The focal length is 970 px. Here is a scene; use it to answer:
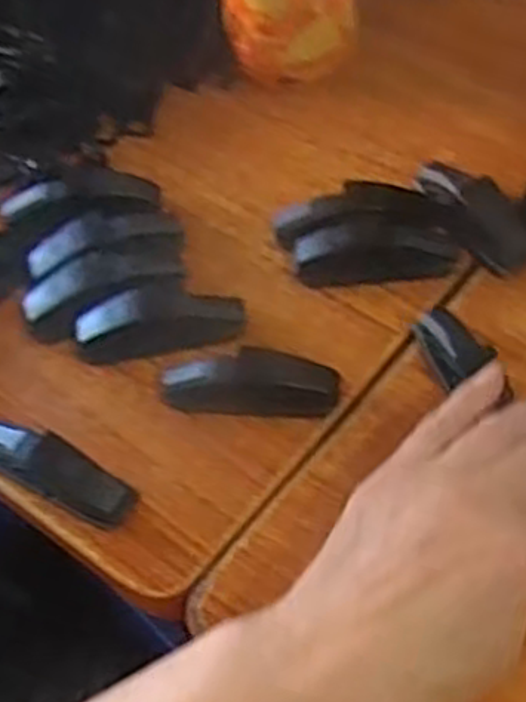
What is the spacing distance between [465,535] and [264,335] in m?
0.162

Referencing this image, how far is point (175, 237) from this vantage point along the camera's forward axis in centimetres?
47.3

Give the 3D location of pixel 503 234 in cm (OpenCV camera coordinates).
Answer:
(10.8, -5.2, 43.8)

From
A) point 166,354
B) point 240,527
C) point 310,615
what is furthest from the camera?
point 166,354

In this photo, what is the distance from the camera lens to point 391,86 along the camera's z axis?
52.6cm

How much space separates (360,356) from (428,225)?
7.0cm

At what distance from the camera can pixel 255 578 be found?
1.239ft

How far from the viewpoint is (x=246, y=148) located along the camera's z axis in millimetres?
514

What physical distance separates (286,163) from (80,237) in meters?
0.113

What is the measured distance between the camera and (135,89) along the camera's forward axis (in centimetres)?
53.8

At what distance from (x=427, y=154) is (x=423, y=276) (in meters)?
0.079

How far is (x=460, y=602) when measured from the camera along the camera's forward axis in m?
0.302

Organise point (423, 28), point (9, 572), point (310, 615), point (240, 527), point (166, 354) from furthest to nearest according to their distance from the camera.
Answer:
point (9, 572)
point (423, 28)
point (166, 354)
point (240, 527)
point (310, 615)

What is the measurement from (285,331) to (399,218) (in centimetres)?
7.3

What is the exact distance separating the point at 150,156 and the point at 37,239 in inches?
3.20

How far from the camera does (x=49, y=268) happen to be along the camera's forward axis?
45.9cm

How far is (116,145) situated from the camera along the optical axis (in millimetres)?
524

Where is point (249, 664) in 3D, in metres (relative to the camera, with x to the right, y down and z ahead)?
(-0.005, 0.100, 0.305)

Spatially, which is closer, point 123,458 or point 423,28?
point 123,458

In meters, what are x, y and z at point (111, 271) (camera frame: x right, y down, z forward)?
(-0.066, -0.034, 0.451)

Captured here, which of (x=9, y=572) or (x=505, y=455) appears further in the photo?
(x=9, y=572)

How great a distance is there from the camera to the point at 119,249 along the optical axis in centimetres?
45.7

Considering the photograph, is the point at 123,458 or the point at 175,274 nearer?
the point at 123,458
